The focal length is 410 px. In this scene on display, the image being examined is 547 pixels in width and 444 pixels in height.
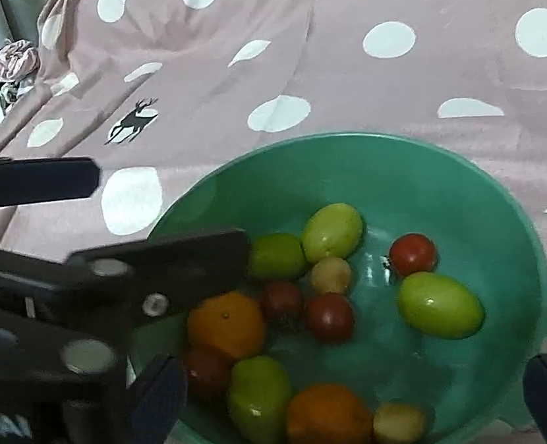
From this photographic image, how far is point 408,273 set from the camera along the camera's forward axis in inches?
9.46

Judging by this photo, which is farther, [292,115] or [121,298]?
[292,115]

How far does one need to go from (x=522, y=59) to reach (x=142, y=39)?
603 millimetres

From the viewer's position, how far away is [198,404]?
0.611 ft

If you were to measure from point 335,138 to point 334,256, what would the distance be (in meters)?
0.076

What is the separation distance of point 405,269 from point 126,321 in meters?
0.200

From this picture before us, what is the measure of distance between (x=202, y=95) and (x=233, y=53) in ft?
0.401

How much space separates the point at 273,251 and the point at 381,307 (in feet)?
0.254

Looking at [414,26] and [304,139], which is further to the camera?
[414,26]

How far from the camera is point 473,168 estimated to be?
20.4cm

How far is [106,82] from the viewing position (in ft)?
2.059

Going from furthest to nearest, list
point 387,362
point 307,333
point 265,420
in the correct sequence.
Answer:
1. point 307,333
2. point 387,362
3. point 265,420

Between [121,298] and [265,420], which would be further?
[265,420]

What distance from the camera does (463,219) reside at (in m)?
0.221

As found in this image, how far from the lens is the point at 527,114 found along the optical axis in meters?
0.350

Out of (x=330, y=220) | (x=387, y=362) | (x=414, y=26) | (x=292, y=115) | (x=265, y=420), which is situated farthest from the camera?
(x=414, y=26)

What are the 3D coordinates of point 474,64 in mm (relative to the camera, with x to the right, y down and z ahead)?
(237, -200, 427)

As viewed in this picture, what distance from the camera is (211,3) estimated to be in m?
0.580

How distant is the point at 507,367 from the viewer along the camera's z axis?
0.151 m

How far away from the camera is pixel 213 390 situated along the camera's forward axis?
7.50 inches

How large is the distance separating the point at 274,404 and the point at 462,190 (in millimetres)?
158

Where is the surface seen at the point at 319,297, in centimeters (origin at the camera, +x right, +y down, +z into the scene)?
(2.7, 4.4, 23.2)

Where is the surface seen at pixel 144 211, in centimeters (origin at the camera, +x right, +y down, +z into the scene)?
(-11.9, -1.0, 35.8)
